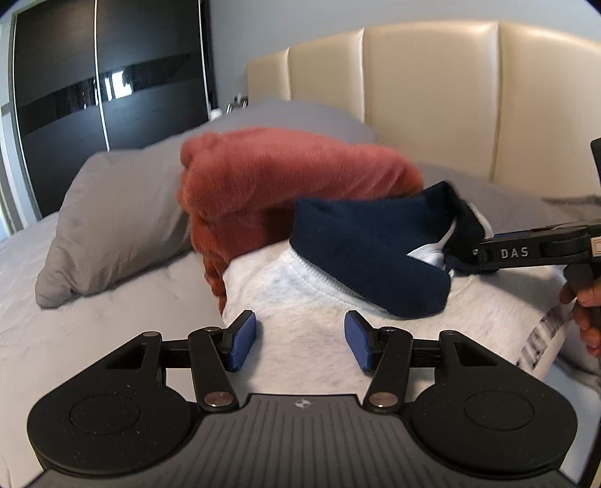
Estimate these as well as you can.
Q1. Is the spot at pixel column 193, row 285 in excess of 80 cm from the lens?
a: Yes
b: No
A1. b: No

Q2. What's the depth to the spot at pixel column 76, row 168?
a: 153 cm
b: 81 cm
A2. a: 153 cm

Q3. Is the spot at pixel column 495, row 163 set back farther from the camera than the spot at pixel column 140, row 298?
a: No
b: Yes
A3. b: Yes

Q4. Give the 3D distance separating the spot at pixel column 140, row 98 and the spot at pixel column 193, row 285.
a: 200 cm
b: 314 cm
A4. a: 200 cm

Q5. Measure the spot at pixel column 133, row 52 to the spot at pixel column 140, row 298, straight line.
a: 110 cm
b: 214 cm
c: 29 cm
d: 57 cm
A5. b: 214 cm

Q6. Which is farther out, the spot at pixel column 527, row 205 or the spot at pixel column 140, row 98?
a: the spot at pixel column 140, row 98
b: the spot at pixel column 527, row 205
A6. a: the spot at pixel column 140, row 98

